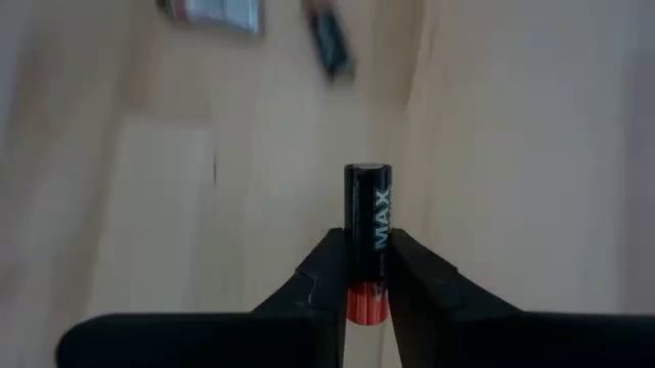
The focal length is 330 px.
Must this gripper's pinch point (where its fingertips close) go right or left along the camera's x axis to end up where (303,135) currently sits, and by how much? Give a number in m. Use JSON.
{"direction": "left", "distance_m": 0.023}

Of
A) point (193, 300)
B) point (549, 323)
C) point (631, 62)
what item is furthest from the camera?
point (631, 62)

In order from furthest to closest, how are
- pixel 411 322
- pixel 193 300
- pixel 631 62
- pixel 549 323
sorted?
pixel 631 62
pixel 193 300
pixel 411 322
pixel 549 323

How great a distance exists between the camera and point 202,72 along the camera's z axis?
158mm

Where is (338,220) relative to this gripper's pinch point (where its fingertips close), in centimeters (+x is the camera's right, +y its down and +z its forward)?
(-0.7, -0.3, 4.5)

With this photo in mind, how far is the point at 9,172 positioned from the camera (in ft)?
0.489

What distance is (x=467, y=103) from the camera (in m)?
0.163

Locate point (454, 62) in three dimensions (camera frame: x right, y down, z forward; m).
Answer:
(0.062, -0.061, 0.165)

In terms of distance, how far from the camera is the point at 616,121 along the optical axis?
6.54 inches

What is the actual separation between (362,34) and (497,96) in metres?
0.074

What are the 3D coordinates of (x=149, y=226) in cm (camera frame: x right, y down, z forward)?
(-8.1, 1.8, 15.0)

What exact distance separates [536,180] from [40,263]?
232 millimetres

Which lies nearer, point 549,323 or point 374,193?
point 549,323

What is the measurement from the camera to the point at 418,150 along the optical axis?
0.160 metres

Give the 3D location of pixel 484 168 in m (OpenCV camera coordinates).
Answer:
(0.075, -0.009, 0.160)

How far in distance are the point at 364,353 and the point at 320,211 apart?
67 millimetres

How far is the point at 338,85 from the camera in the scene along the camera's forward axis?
160mm

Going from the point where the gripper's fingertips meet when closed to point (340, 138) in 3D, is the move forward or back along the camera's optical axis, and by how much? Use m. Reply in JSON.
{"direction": "forward", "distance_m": 0.049}

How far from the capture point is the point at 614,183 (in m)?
0.163

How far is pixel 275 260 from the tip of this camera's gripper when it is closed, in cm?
5.7

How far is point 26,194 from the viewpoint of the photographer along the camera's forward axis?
0.149m

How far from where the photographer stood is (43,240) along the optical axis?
0.483 ft

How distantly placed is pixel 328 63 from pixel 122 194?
0.365 ft

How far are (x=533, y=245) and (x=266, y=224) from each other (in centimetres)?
12.7

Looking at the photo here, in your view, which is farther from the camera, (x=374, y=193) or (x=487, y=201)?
(x=487, y=201)

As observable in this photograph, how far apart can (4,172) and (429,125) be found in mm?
196

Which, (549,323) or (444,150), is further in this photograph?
(444,150)
